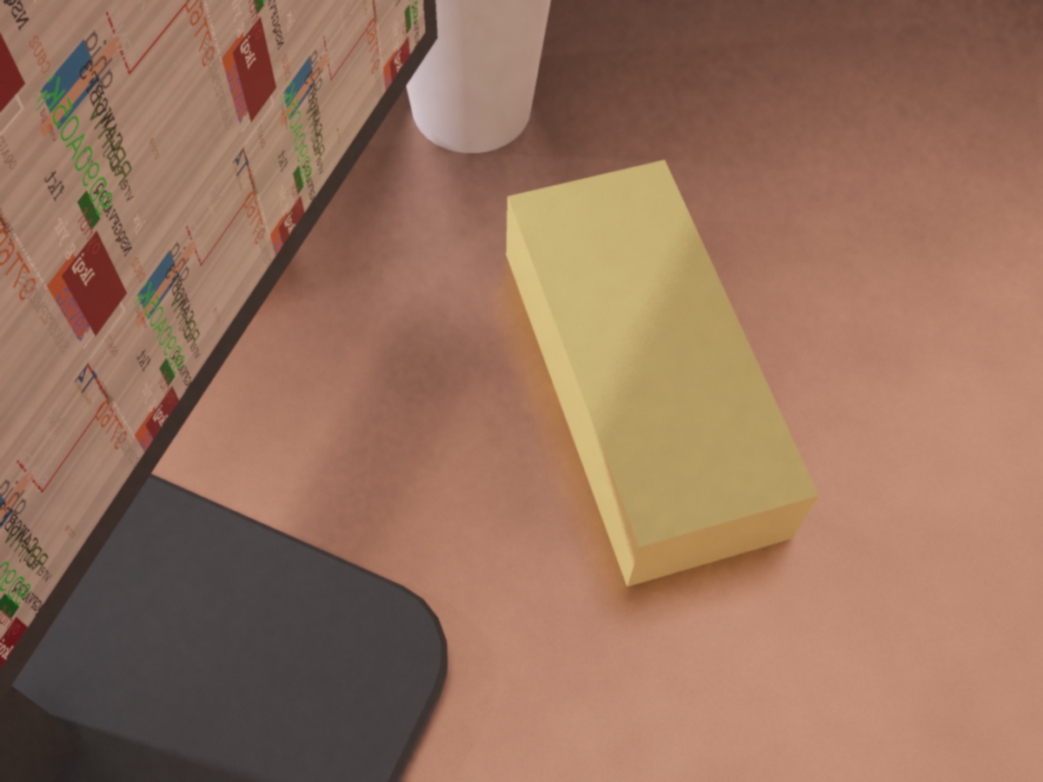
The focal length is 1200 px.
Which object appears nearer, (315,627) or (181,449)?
(315,627)

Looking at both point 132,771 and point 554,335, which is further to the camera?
point 554,335

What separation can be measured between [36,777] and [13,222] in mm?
190

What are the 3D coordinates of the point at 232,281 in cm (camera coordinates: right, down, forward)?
(-7.5, -2.8, 31.3)

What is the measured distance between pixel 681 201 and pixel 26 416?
0.817 ft

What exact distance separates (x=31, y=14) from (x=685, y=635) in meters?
0.27

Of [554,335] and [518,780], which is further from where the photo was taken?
[554,335]

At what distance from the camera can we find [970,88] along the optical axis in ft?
1.64

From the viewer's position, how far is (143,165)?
0.25 m

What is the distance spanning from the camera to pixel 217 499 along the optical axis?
40.6 cm

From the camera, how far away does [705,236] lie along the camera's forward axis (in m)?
0.46

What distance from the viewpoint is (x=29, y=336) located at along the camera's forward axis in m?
0.24

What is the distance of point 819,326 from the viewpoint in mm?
444

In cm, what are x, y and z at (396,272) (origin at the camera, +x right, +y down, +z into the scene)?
(-4.7, -4.5, 45.1)

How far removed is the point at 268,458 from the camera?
413mm

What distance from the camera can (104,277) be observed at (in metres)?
0.25

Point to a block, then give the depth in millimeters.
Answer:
(654, 374), 391 millimeters

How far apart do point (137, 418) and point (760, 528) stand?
0.20 metres
